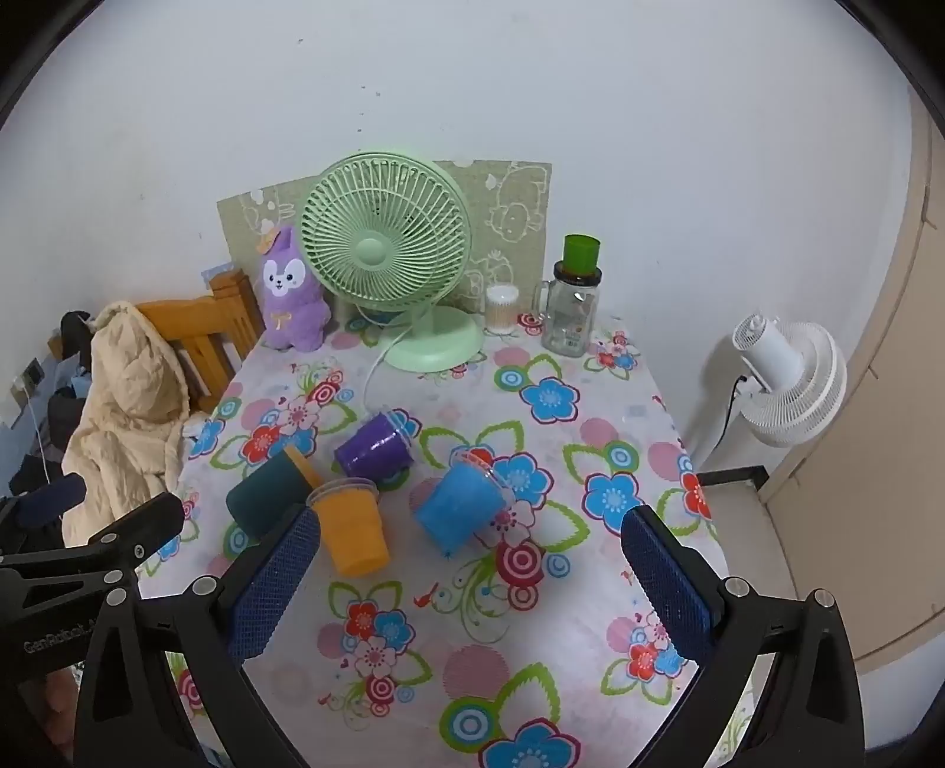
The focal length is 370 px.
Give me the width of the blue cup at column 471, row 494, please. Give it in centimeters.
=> 8.2 cm.
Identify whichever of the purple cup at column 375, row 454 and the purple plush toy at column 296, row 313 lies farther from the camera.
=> The purple plush toy.
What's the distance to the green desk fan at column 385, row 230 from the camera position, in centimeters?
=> 35.4 cm.
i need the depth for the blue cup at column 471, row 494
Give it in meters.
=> 0.327 m.
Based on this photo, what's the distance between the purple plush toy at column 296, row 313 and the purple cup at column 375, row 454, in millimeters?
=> 331 mm.
